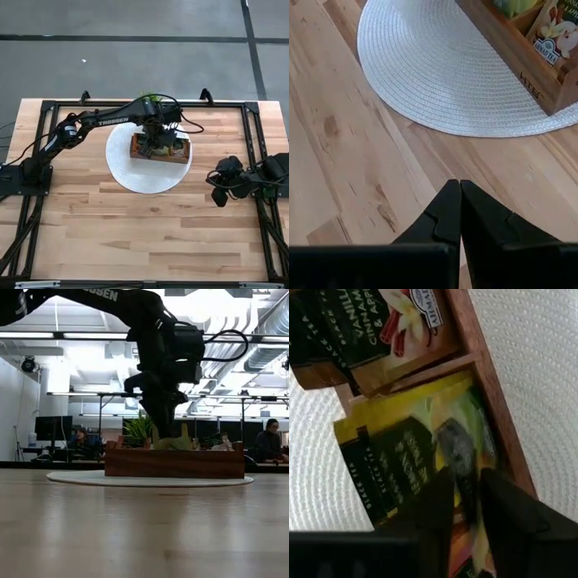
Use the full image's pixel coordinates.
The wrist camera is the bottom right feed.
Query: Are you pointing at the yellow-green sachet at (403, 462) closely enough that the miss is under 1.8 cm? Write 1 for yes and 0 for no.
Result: 0
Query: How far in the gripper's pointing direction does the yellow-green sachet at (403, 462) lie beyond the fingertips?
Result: The yellow-green sachet at (403, 462) is 0.6 in ahead.
